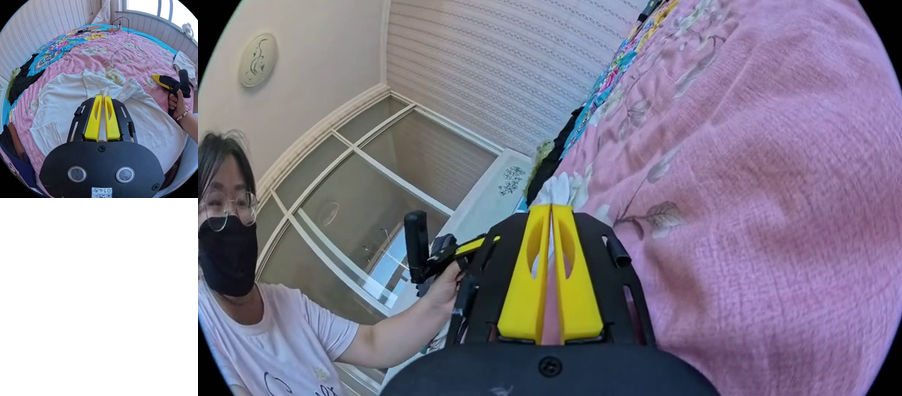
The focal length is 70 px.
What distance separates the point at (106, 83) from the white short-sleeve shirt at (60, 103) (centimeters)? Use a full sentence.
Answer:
Taking depth into account, the point at (106, 83) and the white short-sleeve shirt at (60, 103) are 19.1 cm apart.
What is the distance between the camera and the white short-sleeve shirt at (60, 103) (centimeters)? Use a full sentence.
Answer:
The white short-sleeve shirt at (60, 103) sits 24.0 cm from the camera.
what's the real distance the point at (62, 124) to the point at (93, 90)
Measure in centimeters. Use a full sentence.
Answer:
Measured point to point, the point at (62, 124) and the point at (93, 90) are 16.3 cm apart.
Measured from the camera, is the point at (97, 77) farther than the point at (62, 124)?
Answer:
yes
